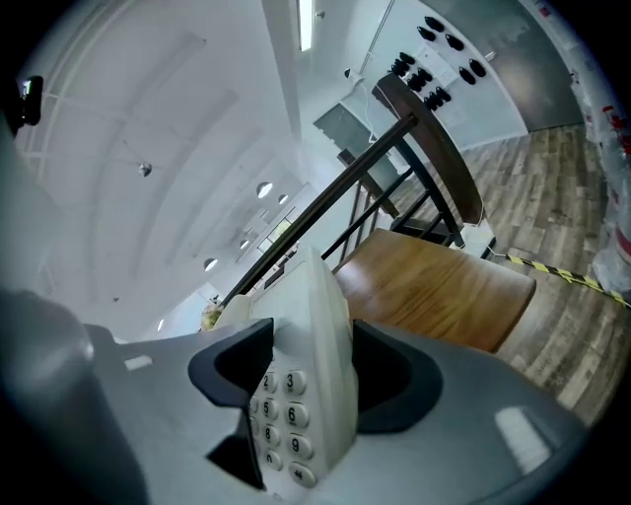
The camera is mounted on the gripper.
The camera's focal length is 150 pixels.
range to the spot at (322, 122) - 2.88 meters
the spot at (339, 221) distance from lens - 2.27 meters
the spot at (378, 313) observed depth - 0.33 meters
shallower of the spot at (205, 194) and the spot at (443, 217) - the spot at (443, 217)
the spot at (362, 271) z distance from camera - 0.52 meters
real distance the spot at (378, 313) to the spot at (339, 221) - 2.05 meters
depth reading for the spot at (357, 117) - 2.85 meters
